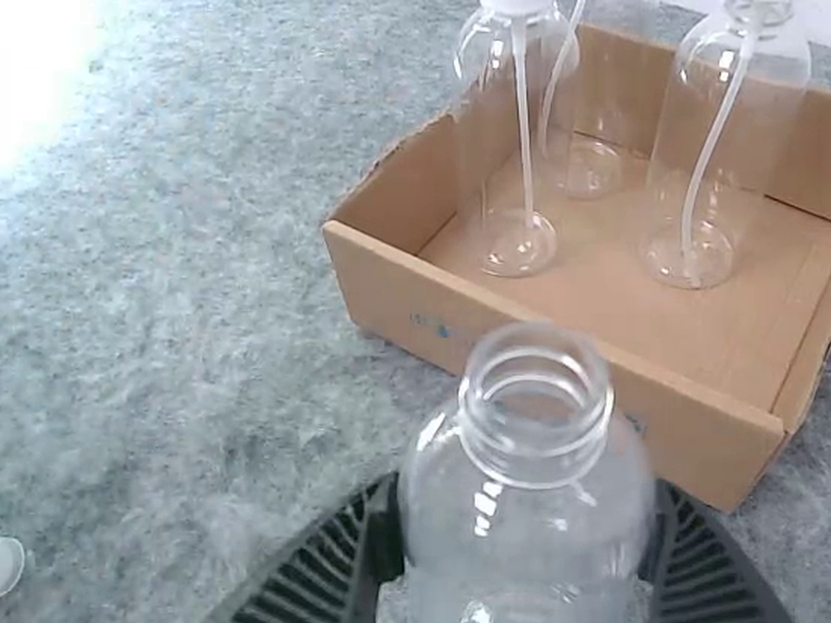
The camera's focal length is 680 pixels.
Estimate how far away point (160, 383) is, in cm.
25.7
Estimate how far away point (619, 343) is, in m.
0.27
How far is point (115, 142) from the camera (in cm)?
34.5
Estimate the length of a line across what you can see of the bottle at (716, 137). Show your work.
True span: about 4.5 cm
Endpoints: (661, 119), (778, 158)
Span in the image = sqrt((778 - 661)^2 + (158 - 119)^2) = 123 px
